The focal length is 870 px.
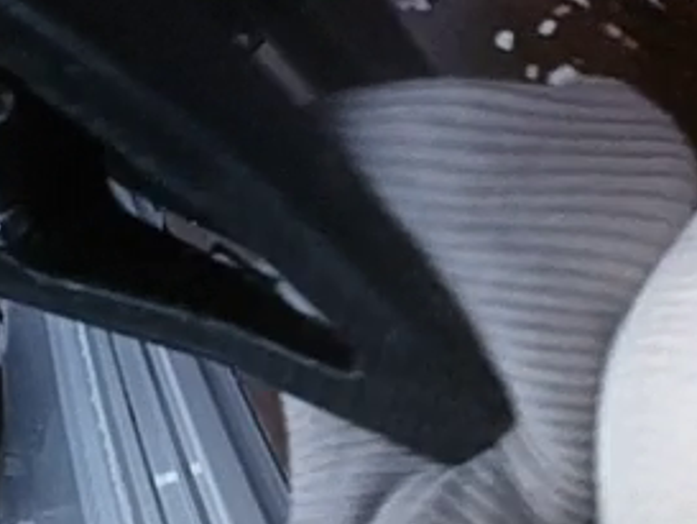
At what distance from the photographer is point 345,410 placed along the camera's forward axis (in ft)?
0.282

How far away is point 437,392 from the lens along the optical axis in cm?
7.6

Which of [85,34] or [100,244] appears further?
[100,244]

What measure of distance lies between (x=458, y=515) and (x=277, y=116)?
1.54 inches

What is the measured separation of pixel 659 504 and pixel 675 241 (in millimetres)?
23

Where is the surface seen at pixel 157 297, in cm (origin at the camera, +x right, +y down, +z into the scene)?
(-2.2, 0.4, 9.8)

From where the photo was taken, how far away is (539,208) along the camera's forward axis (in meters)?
0.073

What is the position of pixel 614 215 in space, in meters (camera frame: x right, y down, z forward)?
(0.023, -0.004, 0.073)

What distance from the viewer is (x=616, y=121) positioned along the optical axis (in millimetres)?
77

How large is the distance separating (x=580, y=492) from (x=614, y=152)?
0.099ft

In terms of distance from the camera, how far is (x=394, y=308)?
74 mm

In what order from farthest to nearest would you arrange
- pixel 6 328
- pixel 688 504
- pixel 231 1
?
pixel 6 328 → pixel 231 1 → pixel 688 504

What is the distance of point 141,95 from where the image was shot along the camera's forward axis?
2.80 inches

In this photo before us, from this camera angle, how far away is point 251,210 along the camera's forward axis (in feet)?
0.243

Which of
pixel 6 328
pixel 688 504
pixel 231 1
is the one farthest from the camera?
pixel 6 328

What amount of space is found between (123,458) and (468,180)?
26.9 centimetres

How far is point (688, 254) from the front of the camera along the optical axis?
0.229ft

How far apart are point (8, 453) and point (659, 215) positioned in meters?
0.724

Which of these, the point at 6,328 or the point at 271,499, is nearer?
the point at 271,499

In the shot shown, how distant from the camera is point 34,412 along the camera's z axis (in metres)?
0.554

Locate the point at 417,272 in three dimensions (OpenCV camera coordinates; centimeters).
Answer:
(0.6, 0.1, 7.5)

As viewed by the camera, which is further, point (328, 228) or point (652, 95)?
point (652, 95)
